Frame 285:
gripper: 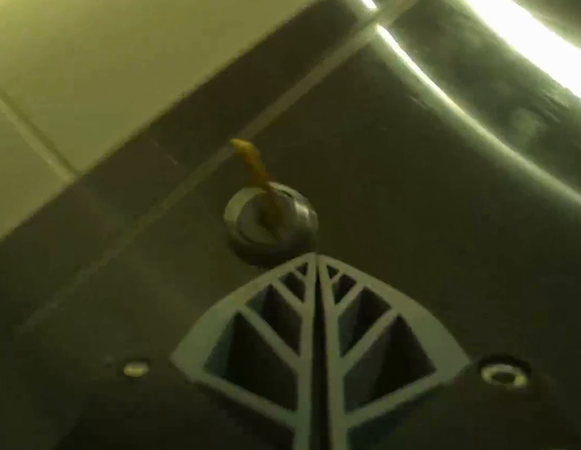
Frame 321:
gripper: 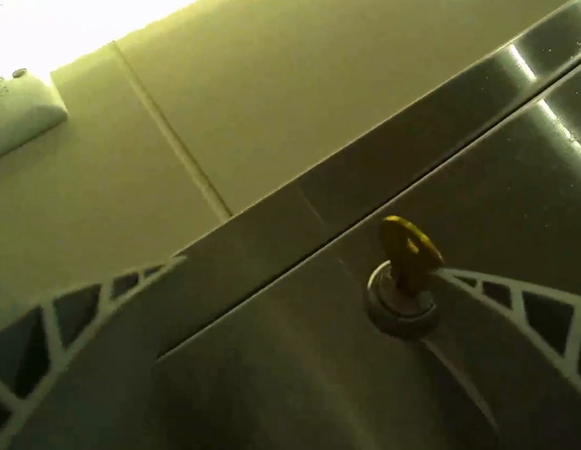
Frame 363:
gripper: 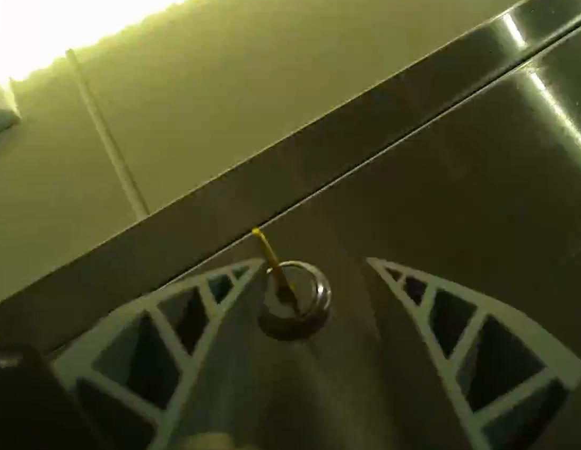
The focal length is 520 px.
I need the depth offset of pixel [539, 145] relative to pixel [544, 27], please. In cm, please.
-2.7cm
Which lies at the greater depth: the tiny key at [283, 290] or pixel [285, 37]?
pixel [285, 37]
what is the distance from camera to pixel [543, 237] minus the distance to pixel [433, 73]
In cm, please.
-4.0cm
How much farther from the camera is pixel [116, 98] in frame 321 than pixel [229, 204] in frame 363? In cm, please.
3.7cm
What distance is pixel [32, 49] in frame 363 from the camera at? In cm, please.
24.5cm
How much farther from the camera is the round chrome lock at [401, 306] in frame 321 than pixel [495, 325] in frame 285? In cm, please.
2.0cm
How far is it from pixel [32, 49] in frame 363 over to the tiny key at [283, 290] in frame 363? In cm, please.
19.0cm
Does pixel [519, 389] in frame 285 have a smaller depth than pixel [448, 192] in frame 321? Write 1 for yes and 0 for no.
1
